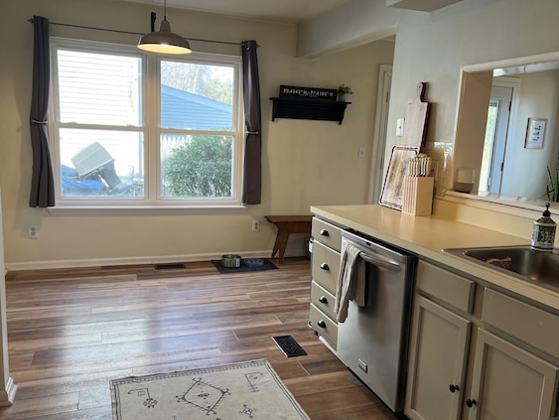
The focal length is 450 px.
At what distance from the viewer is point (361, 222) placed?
2.41 meters

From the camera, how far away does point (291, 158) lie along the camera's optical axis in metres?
4.84

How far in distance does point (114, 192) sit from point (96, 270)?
0.76m

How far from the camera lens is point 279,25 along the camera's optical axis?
15.0 ft

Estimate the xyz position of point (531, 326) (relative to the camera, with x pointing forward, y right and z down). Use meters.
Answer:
(1.45, 0.81, 0.37)

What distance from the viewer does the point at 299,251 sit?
503 centimetres

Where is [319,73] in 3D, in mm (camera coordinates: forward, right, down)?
(4797, 420, -1441)

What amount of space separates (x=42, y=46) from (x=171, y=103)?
1167 mm

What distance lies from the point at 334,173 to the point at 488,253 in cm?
319

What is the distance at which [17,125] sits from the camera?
12.8ft

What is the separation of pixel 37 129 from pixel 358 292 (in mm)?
3131

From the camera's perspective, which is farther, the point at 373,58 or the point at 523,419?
the point at 373,58

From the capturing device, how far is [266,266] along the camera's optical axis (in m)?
4.57

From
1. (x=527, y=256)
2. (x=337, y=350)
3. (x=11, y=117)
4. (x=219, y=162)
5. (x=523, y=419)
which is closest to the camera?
(x=523, y=419)

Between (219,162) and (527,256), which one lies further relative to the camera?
(219,162)

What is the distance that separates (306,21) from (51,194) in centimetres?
290

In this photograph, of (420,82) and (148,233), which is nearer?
(420,82)

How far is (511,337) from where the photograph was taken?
5.06ft

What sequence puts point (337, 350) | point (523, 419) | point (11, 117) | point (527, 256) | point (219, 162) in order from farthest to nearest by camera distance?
point (219, 162) → point (11, 117) → point (337, 350) → point (527, 256) → point (523, 419)

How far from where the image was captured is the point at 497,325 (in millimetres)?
1588

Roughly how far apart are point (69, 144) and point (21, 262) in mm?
1174

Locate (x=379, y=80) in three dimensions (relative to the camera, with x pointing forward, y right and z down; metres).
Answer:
(5.00, 1.11, -1.43)

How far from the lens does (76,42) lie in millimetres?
3991
